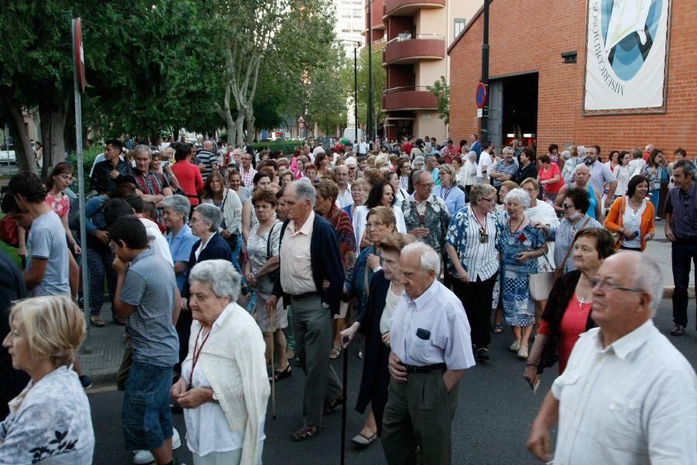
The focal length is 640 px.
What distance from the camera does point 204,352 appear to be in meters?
3.50

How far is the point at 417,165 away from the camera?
14469 mm

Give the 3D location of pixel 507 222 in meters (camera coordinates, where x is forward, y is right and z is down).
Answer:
(7.26, 1.81, -0.12)

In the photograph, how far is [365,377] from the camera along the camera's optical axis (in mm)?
4500

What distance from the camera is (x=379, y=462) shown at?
4.80m

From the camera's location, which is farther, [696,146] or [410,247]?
[696,146]

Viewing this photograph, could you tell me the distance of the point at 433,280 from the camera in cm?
372

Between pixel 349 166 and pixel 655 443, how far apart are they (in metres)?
10.4

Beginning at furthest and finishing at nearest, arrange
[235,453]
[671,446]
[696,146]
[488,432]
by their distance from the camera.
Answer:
1. [696,146]
2. [488,432]
3. [235,453]
4. [671,446]

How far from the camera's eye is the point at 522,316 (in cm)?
716

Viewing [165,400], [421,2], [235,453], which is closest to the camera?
[235,453]

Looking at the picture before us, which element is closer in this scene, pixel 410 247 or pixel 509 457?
pixel 410 247

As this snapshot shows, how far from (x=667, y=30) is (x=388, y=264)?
1468 centimetres

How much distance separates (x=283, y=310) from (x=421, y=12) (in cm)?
4559

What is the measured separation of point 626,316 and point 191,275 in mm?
2273

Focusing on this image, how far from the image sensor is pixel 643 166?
51.1 feet

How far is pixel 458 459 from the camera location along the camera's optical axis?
4.81 meters

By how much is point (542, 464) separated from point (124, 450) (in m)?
3.20

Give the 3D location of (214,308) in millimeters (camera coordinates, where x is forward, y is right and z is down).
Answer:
(3559, -744, 425)

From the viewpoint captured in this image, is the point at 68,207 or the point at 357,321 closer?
the point at 357,321

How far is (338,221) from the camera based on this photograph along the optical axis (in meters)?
6.77

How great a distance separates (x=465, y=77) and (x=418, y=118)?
2172 centimetres

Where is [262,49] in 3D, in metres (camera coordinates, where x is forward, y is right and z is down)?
(34.62, -4.63, -9.92)
